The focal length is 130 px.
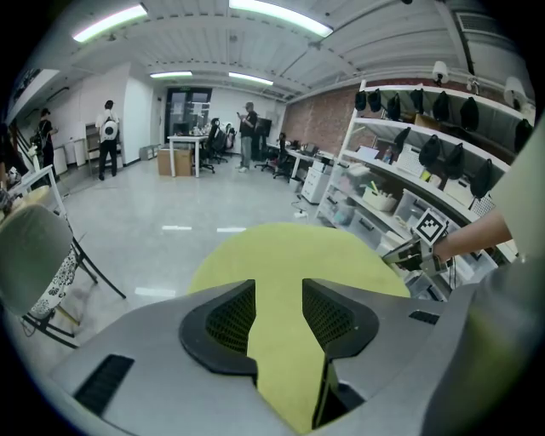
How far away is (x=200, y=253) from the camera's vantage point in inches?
37.12

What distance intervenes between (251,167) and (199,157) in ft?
5.391

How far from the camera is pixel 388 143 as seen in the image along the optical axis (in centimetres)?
127.1

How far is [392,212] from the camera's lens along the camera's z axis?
3.647ft

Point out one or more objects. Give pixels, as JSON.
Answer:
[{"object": "cloth", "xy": [280, 255]}]

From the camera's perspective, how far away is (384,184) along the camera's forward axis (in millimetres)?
1318

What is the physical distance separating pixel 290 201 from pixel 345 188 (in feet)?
3.419

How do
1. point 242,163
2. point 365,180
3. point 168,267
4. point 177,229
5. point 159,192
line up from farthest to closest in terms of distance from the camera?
point 242,163
point 159,192
point 365,180
point 177,229
point 168,267

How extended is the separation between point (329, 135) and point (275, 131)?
312.7 centimetres

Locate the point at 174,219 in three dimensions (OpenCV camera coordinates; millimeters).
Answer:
(-1091, 20, 1169)

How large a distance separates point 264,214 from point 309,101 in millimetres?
3722

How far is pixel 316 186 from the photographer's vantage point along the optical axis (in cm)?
209.5

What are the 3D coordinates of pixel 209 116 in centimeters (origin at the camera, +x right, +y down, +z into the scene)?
(-247.4, -369.0, 365.6)

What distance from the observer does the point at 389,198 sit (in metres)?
0.976

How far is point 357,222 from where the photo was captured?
125.6 centimetres

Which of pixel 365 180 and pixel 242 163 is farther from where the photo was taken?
pixel 242 163

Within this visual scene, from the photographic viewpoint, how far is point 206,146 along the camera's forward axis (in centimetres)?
219.8
